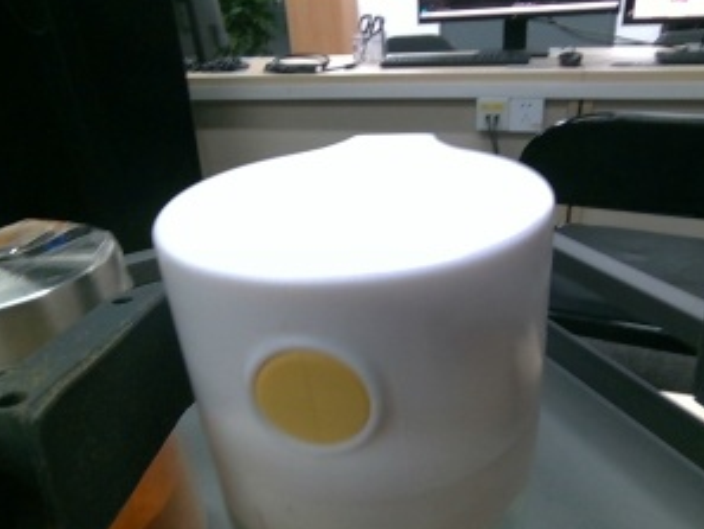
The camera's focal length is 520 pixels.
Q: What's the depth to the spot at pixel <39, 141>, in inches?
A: 54.6 in or so.
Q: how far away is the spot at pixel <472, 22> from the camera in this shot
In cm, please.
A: I'd say 173.0 cm.
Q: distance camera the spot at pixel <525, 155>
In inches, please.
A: That's 33.4 in.
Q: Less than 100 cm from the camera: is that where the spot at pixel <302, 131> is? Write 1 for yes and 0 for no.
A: 0
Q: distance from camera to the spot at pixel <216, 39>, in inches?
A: Around 84.2 in.
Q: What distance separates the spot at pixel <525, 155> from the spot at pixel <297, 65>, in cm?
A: I get 94.1 cm.
